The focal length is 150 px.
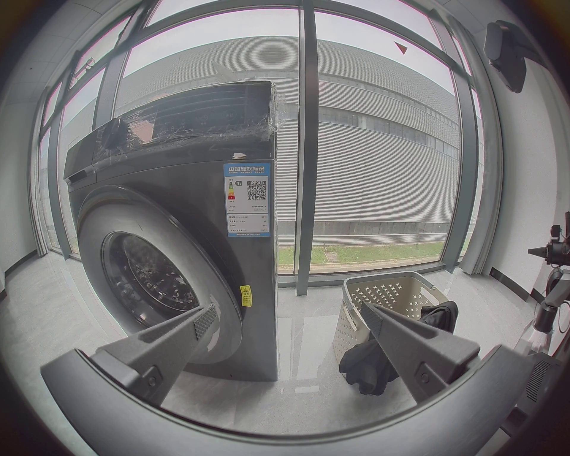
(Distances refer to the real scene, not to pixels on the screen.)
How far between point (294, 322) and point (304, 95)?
1.125 meters

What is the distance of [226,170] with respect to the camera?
0.199 m

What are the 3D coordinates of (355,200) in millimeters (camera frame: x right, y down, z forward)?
(440, -170, 901)

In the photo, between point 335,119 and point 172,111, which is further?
point 335,119

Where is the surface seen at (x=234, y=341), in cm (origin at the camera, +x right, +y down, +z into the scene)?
(-10.0, 22.5, 25.4)

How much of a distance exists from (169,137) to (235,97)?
0.357ft

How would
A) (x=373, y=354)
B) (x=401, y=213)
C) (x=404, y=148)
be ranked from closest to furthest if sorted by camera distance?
(x=373, y=354) → (x=404, y=148) → (x=401, y=213)

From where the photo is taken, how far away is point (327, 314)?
76.1 centimetres

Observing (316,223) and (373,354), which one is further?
(316,223)

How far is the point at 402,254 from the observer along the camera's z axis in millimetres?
1056

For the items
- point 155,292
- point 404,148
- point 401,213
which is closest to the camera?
point 155,292

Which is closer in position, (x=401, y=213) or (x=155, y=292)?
(x=155, y=292)

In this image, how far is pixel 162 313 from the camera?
0.349 metres

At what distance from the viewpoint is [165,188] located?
0.652ft

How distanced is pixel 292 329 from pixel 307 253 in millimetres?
398

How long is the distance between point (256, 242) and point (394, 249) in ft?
3.949

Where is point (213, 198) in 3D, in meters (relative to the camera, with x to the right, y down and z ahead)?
(-0.104, -0.044, 0.210)

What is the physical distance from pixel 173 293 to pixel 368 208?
1081mm

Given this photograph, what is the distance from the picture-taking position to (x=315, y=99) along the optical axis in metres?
0.574

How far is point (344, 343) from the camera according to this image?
1.456 ft

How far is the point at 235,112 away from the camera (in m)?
0.170

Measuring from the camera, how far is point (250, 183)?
0.680 ft

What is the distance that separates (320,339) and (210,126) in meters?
0.834
